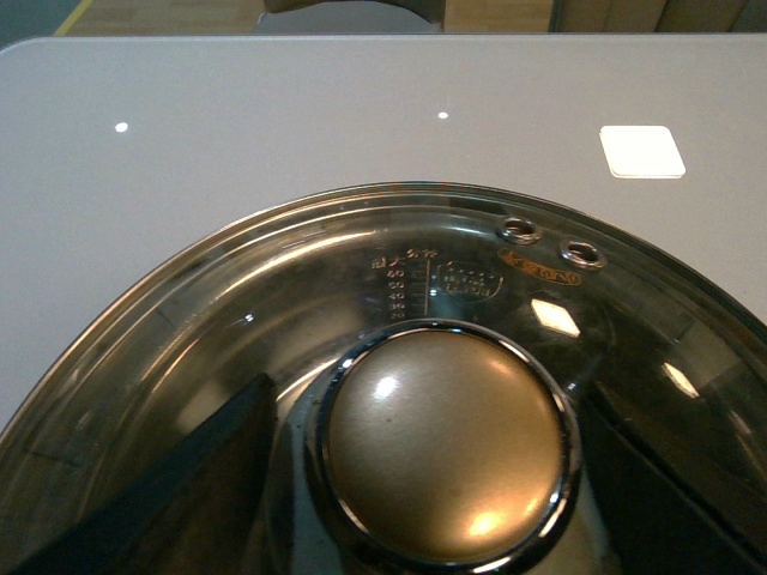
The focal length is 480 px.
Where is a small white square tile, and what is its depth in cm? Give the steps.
Position in the image: (638, 150)
Opposite edges: (604, 152), (677, 152)
Span in pixels = 677 − 604 = 73 px
Physical span ≈ 6.2 cm
Depth = focal length × physical span ÷ span in pixels = 480 × 6.2 ÷ 73 = 40.8 cm
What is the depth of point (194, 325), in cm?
16.3
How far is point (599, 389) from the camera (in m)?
0.090
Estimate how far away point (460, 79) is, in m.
0.480
